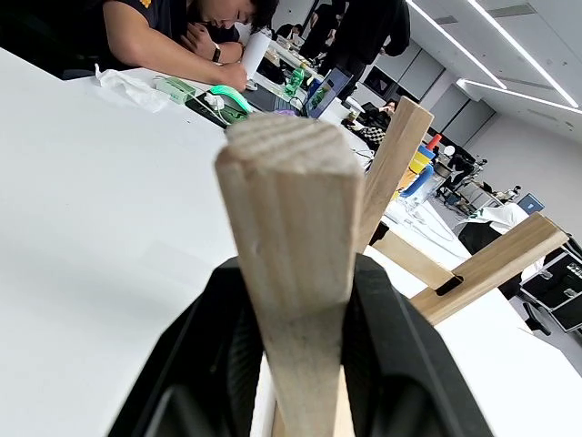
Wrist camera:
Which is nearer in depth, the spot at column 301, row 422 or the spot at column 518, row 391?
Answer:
That's the spot at column 301, row 422.
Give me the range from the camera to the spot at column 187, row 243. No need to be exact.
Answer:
The depth is 12 inches.
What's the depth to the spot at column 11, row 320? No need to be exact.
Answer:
The spot at column 11, row 320 sits about 7 inches away.
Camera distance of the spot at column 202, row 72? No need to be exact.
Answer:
Maybe 28 inches.
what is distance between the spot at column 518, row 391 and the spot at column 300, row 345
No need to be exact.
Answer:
I'd say 24 inches.
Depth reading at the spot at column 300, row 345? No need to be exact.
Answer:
3 inches.
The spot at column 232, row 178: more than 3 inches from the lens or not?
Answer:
no
